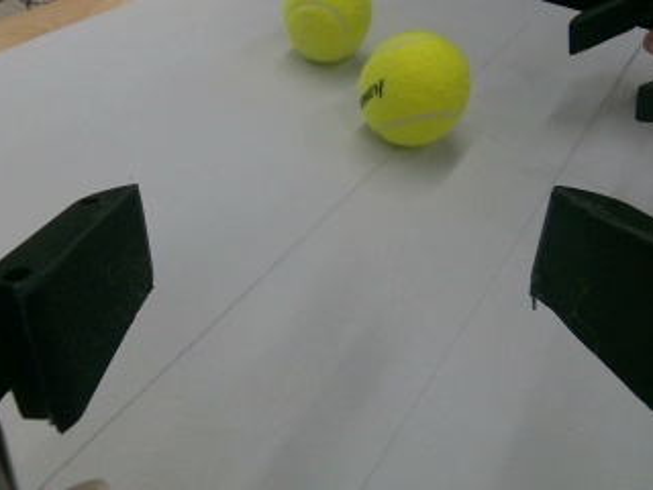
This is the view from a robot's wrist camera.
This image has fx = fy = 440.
<question>Tell me how far into the scene the spot at pixel (245, 41) sits, measured from the camera. (in millimeters) Digits only.</question>
<answer>366</answer>
<question>Let me check the distance from the spot at pixel (11, 229) to the spot at pixel (349, 158). (in millimeters) Digits only.</question>
<answer>193</answer>
<question>Is the spot at pixel (11, 229) nearer to the camera than the spot at pixel (329, 92), or the other way round?</question>
<answer>spot at pixel (11, 229)</answer>
<question>What is the true 3D distance from the spot at pixel (245, 41) to the spot at pixel (329, 92) in millimeters? Digits only.</question>
<answer>98</answer>
<question>How far away does the spot at pixel (203, 223) sit from the point where this was shot in millimeters? Digits only.</question>
<answer>237</answer>
<question>Which has more distance from the camera: the spot at pixel (464, 297) or the spot at pixel (203, 442)?</question>
<answer>spot at pixel (464, 297)</answer>
